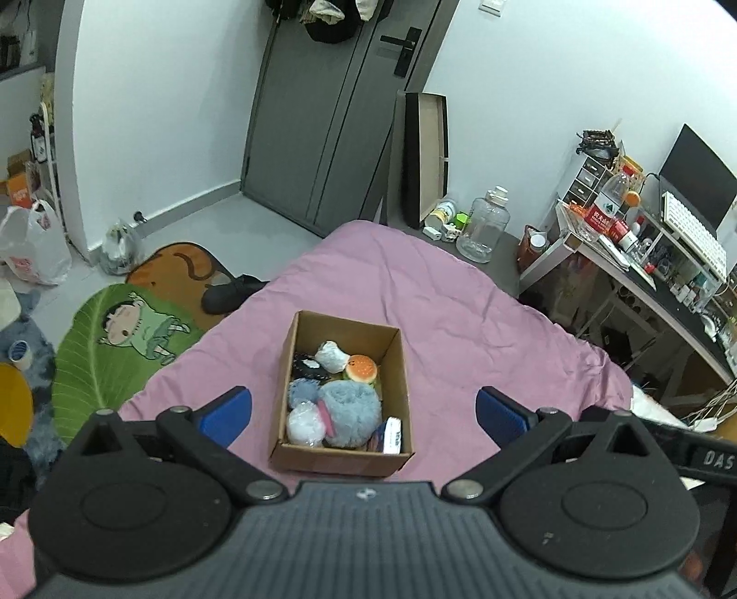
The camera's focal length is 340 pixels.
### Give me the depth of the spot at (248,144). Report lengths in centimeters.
~155.6cm

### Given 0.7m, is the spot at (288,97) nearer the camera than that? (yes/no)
no

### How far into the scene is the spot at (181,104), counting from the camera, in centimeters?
~104.5cm

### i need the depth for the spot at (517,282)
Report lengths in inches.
~38.3in

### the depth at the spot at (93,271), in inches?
~40.5in

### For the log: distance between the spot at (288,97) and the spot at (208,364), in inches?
~53.6in

